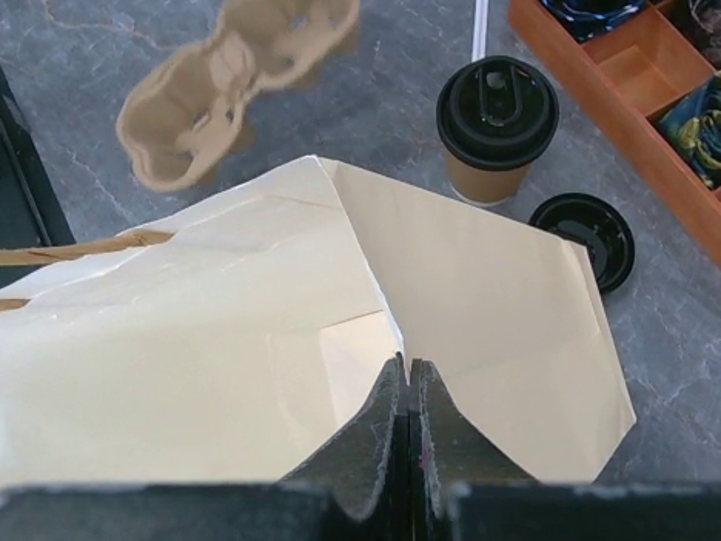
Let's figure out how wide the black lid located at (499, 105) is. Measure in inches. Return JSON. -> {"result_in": 3.4}
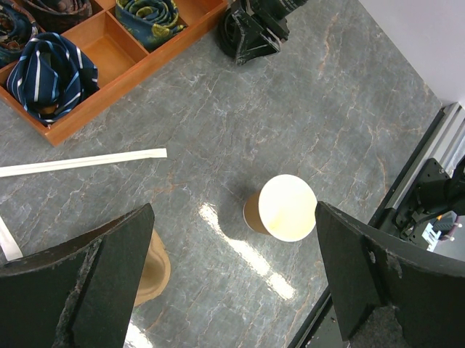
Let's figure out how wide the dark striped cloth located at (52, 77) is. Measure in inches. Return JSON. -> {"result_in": 3.6}
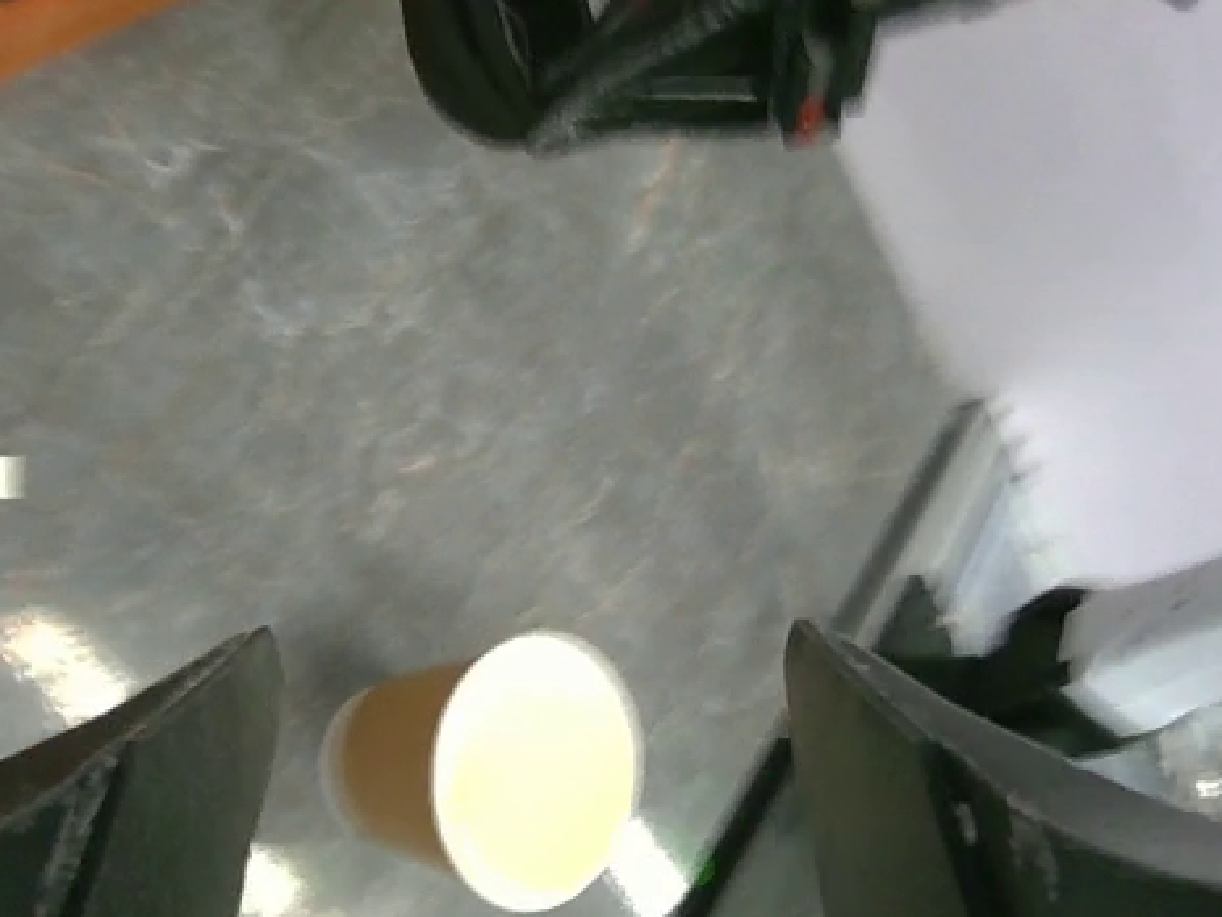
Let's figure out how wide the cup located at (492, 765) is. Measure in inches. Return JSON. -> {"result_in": 4.1}
